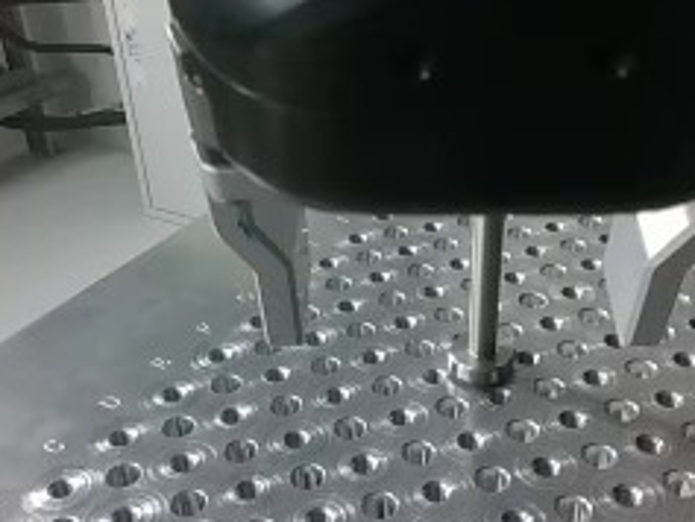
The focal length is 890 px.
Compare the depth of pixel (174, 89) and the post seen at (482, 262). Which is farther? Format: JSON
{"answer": "pixel (174, 89)"}
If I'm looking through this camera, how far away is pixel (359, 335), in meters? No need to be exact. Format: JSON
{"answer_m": 0.28}
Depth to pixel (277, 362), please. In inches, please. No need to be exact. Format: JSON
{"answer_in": 10}
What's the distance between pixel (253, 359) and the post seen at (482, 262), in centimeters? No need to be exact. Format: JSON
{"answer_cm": 7}
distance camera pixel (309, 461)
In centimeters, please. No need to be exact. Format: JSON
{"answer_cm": 22}
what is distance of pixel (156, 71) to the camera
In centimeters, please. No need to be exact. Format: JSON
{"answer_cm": 165}
